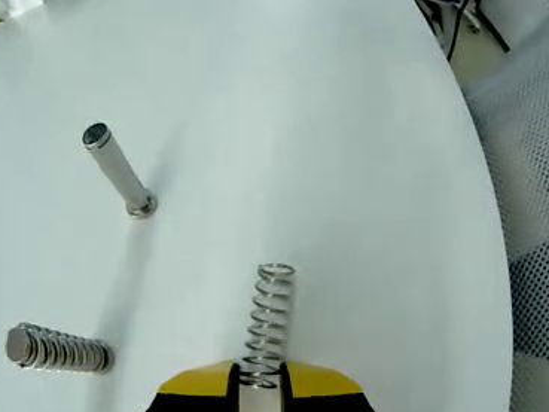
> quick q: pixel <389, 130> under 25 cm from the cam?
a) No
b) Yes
b
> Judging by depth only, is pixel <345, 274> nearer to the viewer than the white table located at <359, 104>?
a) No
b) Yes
b
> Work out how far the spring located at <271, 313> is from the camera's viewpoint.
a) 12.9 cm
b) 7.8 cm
a
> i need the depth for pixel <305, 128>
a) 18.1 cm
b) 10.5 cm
a
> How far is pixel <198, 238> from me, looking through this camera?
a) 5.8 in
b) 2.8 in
a
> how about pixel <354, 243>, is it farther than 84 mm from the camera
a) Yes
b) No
a
